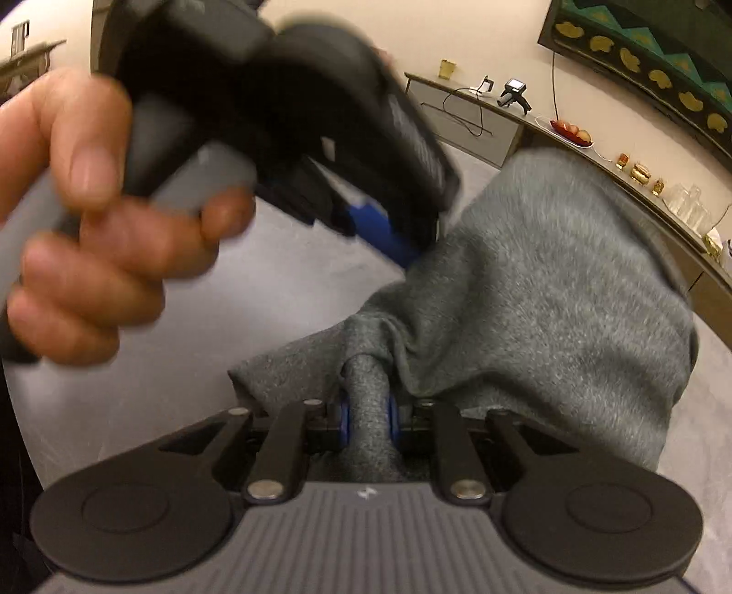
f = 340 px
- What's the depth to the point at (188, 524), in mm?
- 44 millimetres.
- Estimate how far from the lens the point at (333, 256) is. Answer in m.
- 0.269 metres.
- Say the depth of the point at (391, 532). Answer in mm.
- 48 millimetres.
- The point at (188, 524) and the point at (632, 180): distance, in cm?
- 184.2 centimetres.
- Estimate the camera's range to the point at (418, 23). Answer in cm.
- 144.2 centimetres.
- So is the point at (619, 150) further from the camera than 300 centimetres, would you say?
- No.
